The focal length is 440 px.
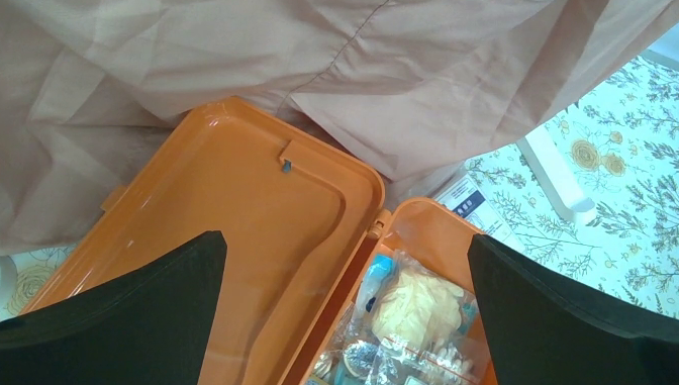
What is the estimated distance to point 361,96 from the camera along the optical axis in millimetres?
311

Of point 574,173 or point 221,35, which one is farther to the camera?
point 574,173

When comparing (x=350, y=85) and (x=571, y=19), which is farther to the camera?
(x=350, y=85)

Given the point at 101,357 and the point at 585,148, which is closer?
the point at 101,357

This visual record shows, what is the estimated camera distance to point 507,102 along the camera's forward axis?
1.075 feet

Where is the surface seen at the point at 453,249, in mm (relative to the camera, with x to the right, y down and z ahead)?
(94, 47, 356)

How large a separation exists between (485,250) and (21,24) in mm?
281

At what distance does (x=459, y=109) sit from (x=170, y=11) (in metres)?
0.22

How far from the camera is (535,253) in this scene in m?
0.45

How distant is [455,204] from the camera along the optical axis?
41.5 centimetres

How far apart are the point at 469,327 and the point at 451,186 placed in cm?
13.3

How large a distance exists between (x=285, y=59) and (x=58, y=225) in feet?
0.70

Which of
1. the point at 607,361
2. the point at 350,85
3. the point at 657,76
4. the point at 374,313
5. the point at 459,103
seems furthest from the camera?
the point at 657,76

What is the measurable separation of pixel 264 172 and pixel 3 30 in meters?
0.17

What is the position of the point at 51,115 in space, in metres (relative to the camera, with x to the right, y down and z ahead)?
(-0.213, -0.057, 0.326)

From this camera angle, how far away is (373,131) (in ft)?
1.11

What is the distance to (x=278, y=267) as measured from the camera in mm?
297

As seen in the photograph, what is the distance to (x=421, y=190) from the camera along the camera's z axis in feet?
1.38

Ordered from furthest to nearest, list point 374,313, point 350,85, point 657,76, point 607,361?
point 657,76
point 374,313
point 350,85
point 607,361

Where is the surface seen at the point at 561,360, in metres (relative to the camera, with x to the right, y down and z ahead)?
(0.044, 0.033, 0.084)

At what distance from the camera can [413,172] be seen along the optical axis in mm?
375

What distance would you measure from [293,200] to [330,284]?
0.07 m

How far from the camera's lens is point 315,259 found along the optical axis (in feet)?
0.97
